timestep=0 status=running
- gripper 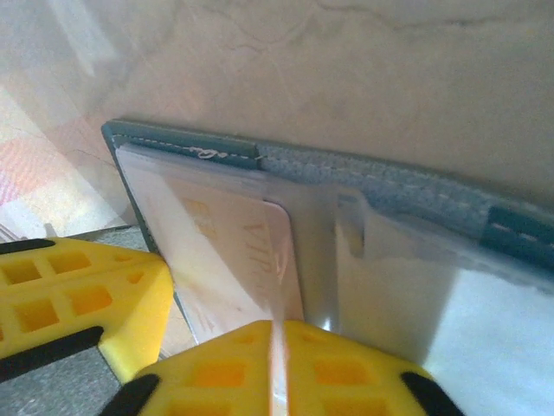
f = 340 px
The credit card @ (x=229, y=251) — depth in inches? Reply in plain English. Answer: The credit card @ (x=229, y=251) has a depth from the camera of 3.4 inches.
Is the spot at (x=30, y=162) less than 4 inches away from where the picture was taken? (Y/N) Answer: N
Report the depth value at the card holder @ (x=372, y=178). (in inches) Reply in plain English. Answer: In this image, the depth of the card holder @ (x=372, y=178) is roughly 2.3 inches.
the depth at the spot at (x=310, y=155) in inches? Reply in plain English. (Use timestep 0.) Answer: Looking through the camera, the spot at (x=310, y=155) is about 2.5 inches away.
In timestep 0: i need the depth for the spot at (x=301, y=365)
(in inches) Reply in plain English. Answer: From the look of it, the spot at (x=301, y=365) is 2.6 inches from the camera.
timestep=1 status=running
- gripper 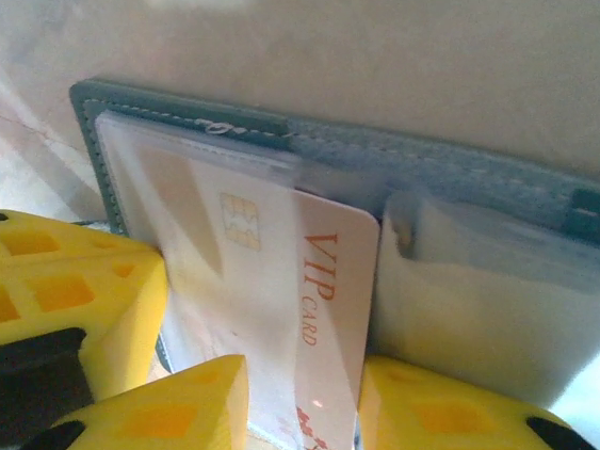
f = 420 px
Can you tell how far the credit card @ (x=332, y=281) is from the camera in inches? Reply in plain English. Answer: The estimated depth of the credit card @ (x=332, y=281) from the camera is 3.0 inches.
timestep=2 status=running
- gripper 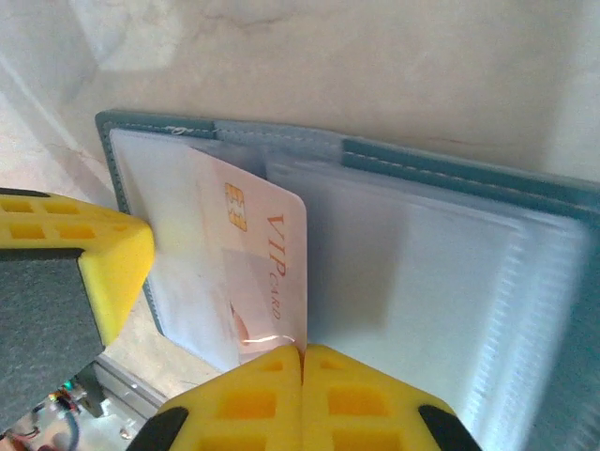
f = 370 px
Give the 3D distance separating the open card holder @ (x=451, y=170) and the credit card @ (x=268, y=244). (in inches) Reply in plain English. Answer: The real-world distance between the open card holder @ (x=451, y=170) and the credit card @ (x=268, y=244) is approximately 1.9 inches.
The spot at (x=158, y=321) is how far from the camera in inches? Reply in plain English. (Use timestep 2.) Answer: Looking through the camera, the spot at (x=158, y=321) is about 6.7 inches away.
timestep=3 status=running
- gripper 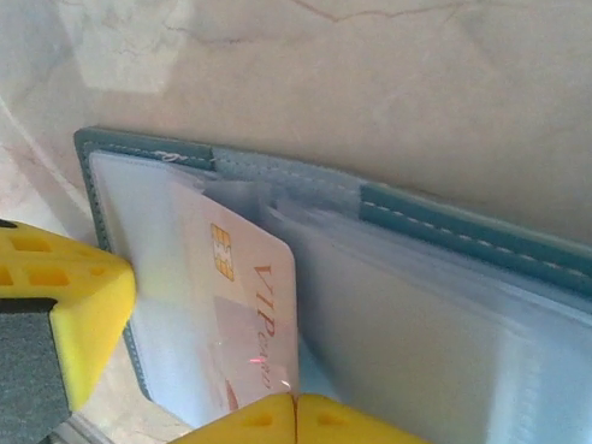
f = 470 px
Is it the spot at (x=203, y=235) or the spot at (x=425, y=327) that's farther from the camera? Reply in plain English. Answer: In this photo, of the spot at (x=203, y=235) and the spot at (x=425, y=327), the more distant one is the spot at (x=203, y=235).
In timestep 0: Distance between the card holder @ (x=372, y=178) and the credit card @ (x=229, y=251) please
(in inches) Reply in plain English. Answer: The distance from the card holder @ (x=372, y=178) to the credit card @ (x=229, y=251) is 1.7 inches.
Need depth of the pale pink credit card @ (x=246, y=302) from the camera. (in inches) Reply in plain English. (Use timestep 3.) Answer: The pale pink credit card @ (x=246, y=302) sits 4.2 inches from the camera.
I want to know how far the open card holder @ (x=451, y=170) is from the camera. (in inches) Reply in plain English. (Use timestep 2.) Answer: Relative to the camera, the open card holder @ (x=451, y=170) sits at a depth of 2.9 inches.
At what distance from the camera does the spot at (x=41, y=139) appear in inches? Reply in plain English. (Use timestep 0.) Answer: The spot at (x=41, y=139) sits 5.8 inches from the camera.
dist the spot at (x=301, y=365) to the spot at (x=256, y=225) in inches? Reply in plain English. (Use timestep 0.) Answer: Taking depth into account, the spot at (x=301, y=365) and the spot at (x=256, y=225) are 1.2 inches apart.
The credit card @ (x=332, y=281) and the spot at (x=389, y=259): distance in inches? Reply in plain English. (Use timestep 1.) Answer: The credit card @ (x=332, y=281) and the spot at (x=389, y=259) sit about 0.5 inches from each other.
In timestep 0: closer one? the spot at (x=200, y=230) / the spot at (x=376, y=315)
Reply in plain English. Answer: Out of the spot at (x=200, y=230) and the spot at (x=376, y=315), closest to the camera is the spot at (x=376, y=315).
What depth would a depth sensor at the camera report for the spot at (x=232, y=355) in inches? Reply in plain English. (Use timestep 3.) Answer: The camera sees the spot at (x=232, y=355) at a depth of 4.6 inches.
